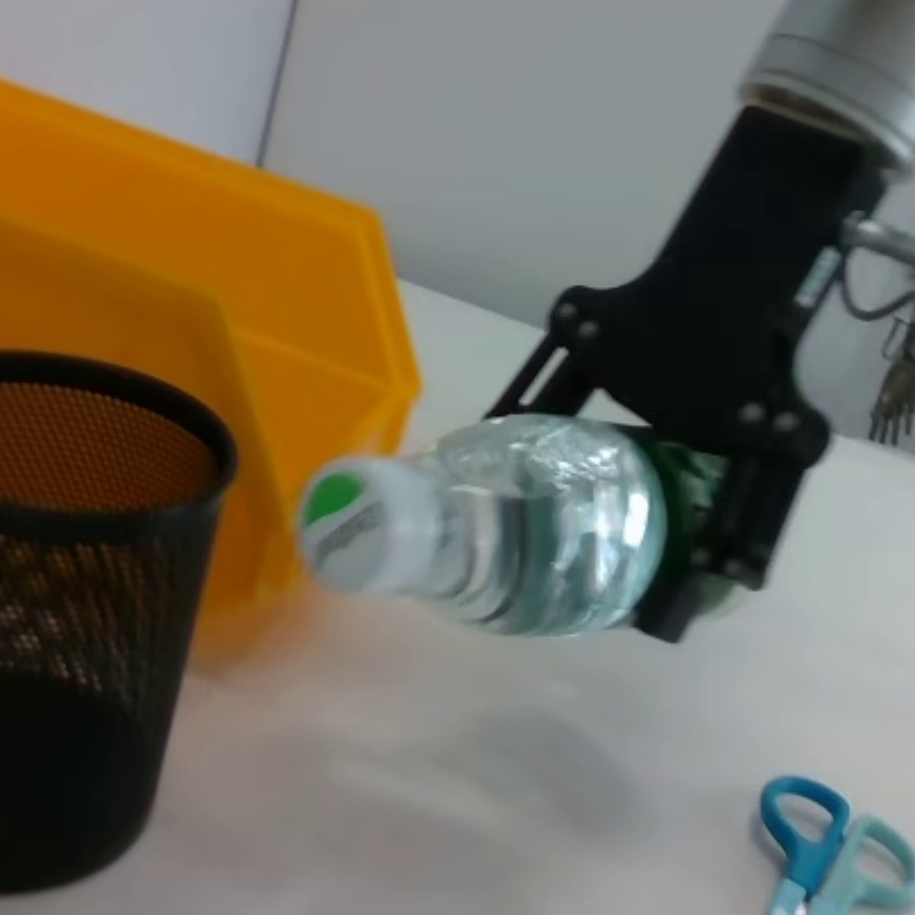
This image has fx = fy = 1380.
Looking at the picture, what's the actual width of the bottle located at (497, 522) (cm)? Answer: About 5.5 centimetres.
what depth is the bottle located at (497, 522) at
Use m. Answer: Roughly 0.342 metres.
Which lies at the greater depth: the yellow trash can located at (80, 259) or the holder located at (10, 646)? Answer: The yellow trash can is deeper.
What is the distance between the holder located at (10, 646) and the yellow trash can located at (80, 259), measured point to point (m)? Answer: ~0.128 metres
